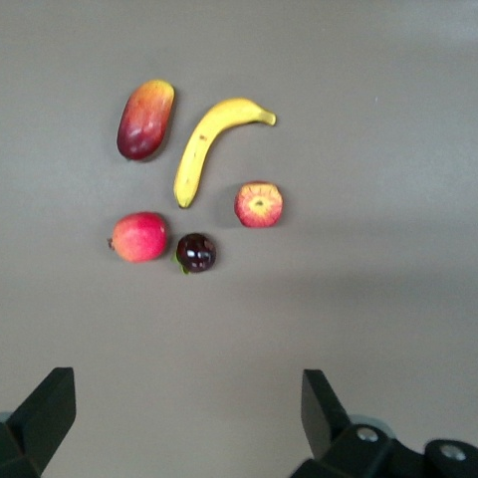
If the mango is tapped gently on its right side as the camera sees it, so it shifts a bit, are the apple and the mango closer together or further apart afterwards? further apart
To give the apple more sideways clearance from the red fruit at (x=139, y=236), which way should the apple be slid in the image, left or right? right
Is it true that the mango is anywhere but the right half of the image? yes
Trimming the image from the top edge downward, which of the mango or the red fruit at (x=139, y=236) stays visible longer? the red fruit
